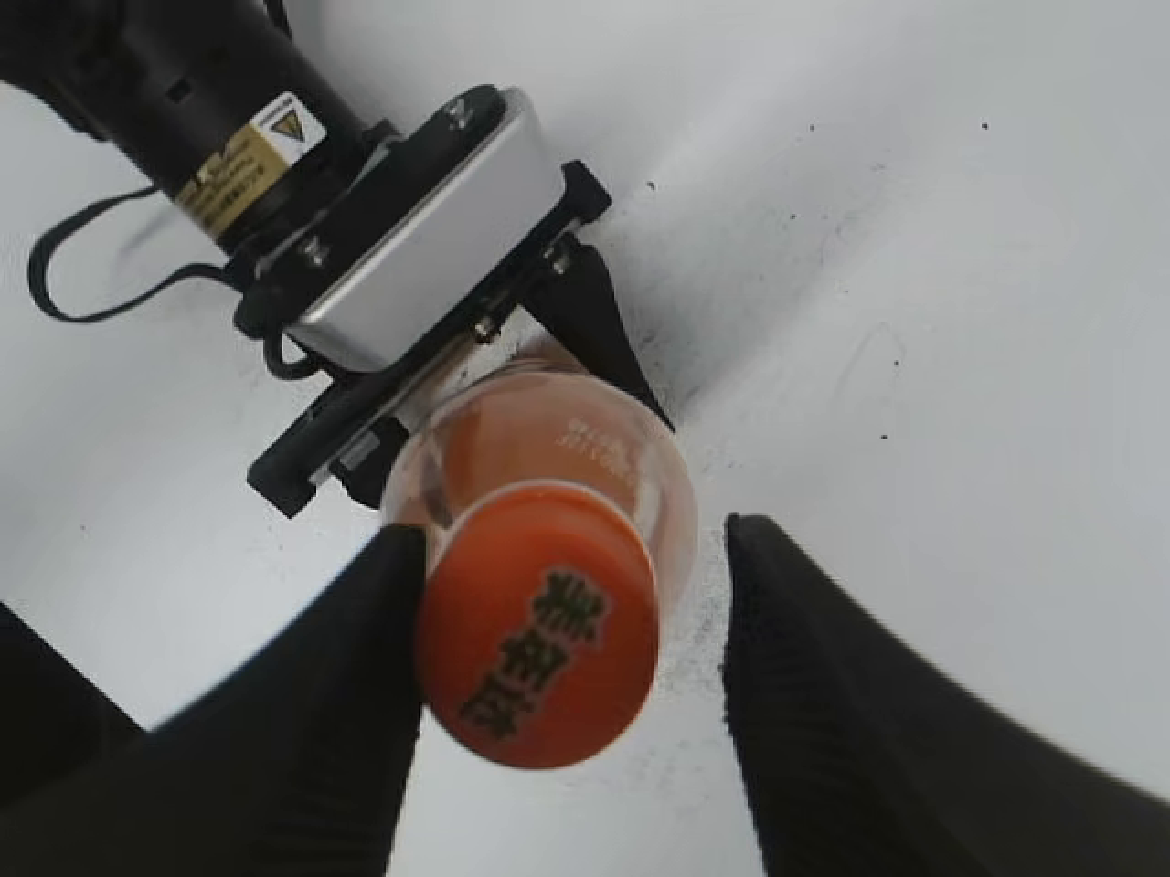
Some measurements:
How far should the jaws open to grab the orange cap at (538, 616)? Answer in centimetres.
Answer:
~2.8 cm.
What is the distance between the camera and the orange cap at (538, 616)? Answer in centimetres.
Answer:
~10.2 cm.
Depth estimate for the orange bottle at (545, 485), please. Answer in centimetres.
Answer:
~11.0 cm.
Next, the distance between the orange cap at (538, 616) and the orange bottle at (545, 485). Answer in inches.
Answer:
~0.6 in.
